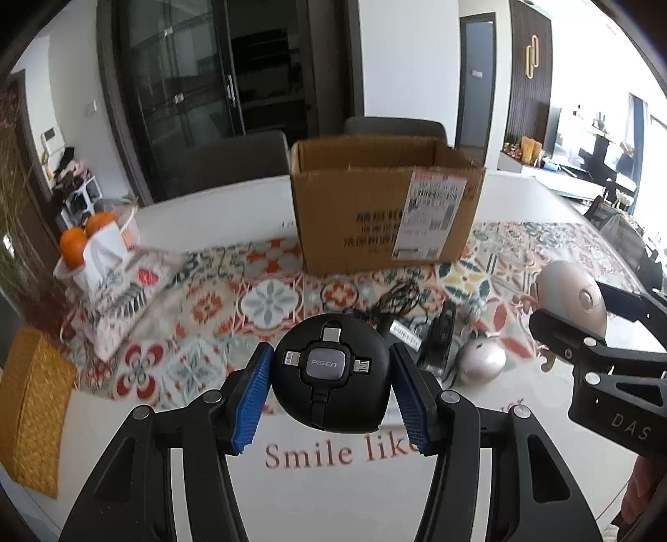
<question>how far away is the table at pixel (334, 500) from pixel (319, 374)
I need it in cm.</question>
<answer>approximately 17.2 centimetres</answer>
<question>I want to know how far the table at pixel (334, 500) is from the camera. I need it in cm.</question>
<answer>approximately 16.8 centimetres</answer>
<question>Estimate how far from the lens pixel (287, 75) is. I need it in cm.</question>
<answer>approximately 241.1 centimetres</answer>
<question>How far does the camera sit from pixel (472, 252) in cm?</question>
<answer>approximately 38.2 centimetres</answer>
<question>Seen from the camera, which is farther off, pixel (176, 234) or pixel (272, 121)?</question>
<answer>pixel (272, 121)</answer>
